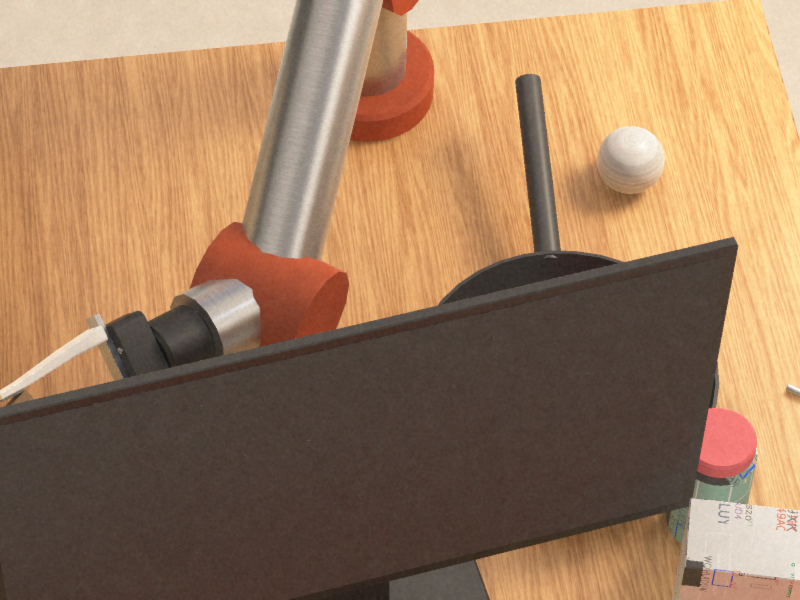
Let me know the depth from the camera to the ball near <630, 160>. around 2.39 m
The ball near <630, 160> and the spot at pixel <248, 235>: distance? around 0.36 m
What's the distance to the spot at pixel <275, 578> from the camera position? around 2.04 m
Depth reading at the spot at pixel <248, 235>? around 2.22 m
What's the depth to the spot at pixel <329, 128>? around 2.23 m
